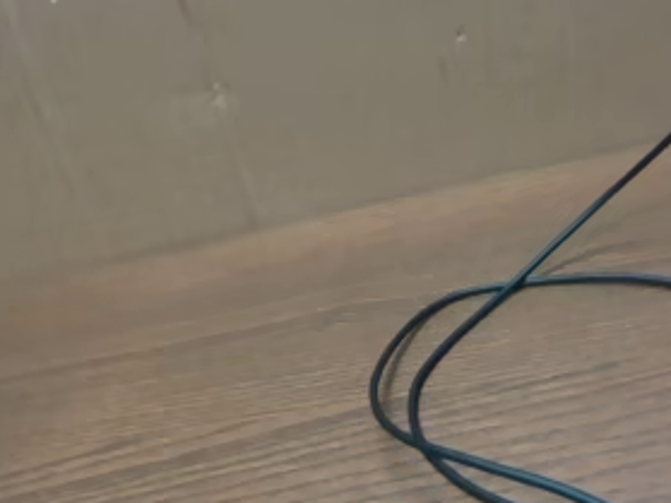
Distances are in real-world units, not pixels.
Let me check the distance from the spot at (183, 429) to the spot at (169, 107). A rough figure will do. 29cm
Determine the distance from the spot at (20, 186) to the spot at (63, 294). A rough figure will do. 10cm
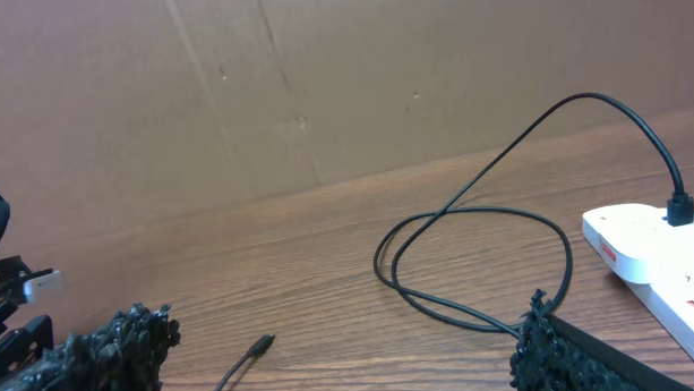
Let me check the distance from the spot at (9, 108) to the spot at (32, 17). A rough figure will do. 19cm
Determine the distance from the spot at (43, 124) to the spot at (165, 41). A rough figure will do. 31cm
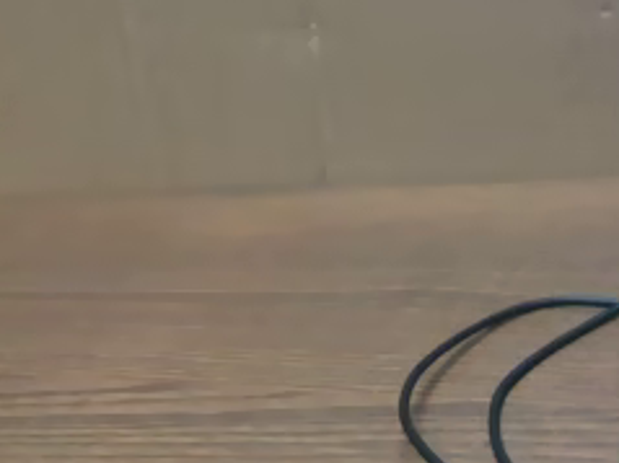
Let me check the distance from the spot at (211, 58) to the spot at (418, 86). A rough figure will do. 16cm
Determine the distance from the spot at (389, 104) to the spot at (371, 290). A rough figure will do. 17cm
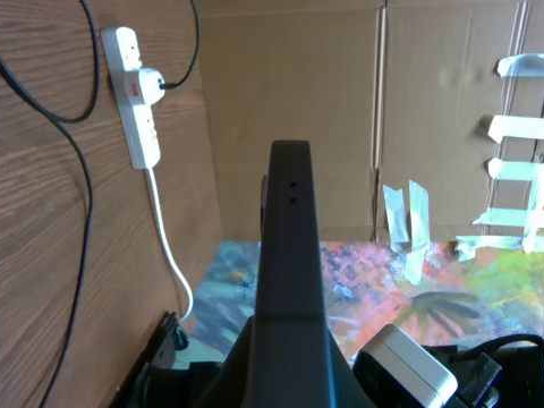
Let me check the distance from the spot at (472, 28) to the spot at (297, 86). A rough figure will do. 42cm
Determine the distance from the spot at (368, 256) to the spot at (194, 26). A rough figure will do. 76cm
